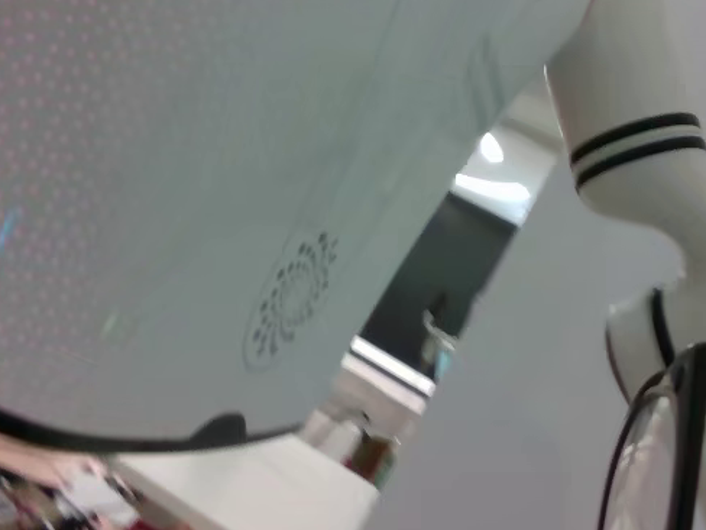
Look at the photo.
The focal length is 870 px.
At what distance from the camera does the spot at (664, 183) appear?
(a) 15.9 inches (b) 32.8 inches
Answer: a
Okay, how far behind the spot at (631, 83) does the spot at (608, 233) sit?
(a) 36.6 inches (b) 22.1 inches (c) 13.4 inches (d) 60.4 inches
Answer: c
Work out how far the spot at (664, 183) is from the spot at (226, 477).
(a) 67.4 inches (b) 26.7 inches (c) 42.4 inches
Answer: b
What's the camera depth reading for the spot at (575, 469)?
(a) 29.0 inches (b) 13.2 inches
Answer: a
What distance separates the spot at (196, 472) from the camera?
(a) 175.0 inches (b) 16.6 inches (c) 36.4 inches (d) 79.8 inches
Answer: c
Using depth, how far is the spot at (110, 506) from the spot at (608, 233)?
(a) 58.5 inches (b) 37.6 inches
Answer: a
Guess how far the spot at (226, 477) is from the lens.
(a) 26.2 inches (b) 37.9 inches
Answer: b
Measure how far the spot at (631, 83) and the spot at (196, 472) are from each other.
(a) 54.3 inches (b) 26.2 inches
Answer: b
